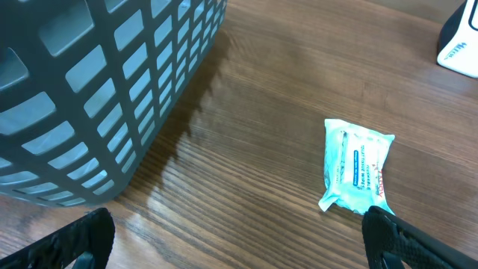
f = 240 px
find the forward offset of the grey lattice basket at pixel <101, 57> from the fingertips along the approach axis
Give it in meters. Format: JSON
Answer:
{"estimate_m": 0.061}
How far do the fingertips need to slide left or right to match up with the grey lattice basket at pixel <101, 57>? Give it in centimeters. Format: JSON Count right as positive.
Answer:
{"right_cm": -7.2}
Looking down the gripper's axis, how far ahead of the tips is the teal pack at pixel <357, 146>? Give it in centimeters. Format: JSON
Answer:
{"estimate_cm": 17.4}
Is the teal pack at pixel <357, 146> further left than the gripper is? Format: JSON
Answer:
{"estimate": false}
